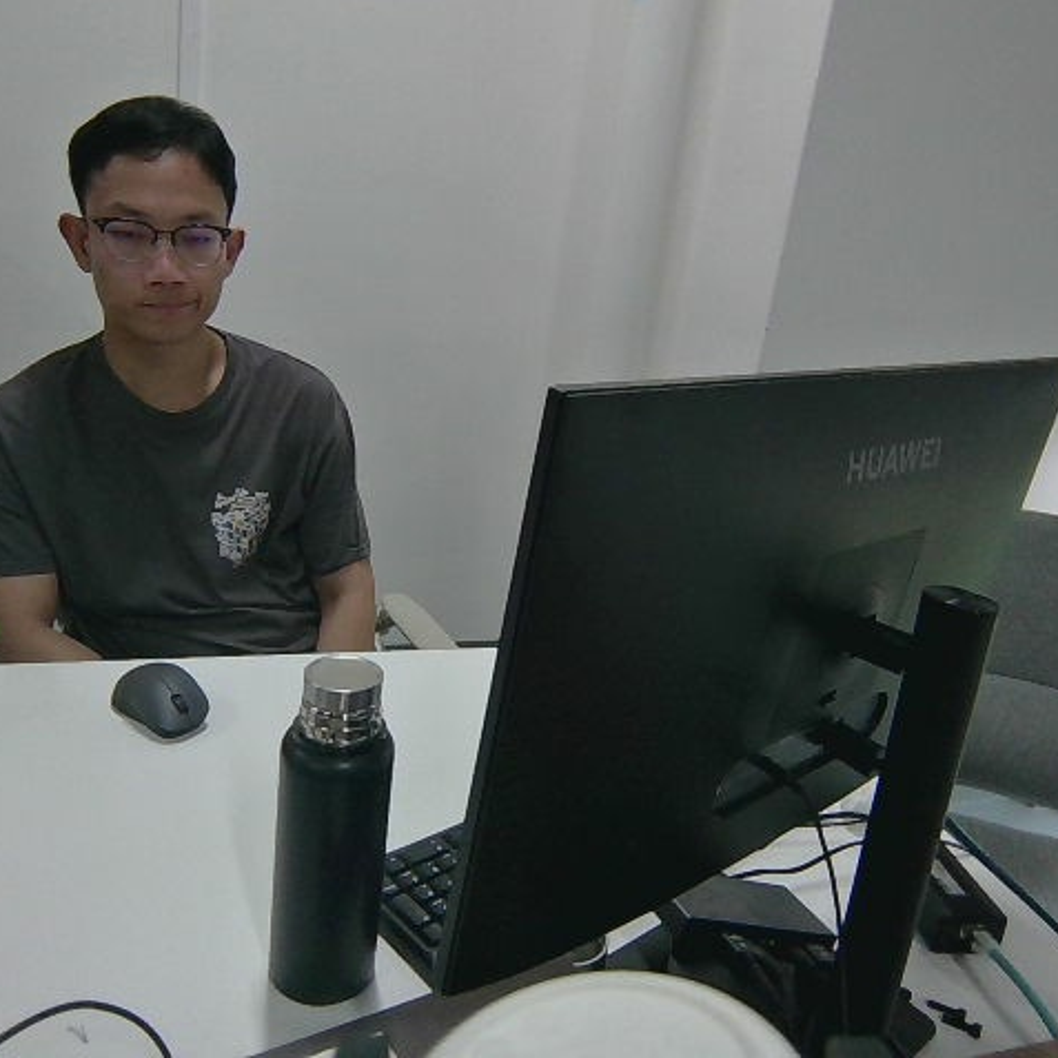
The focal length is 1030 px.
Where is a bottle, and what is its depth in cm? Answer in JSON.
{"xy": [336, 748], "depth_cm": 61.6}
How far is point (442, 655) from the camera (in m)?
1.149
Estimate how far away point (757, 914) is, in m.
0.724
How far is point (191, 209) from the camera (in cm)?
109.5
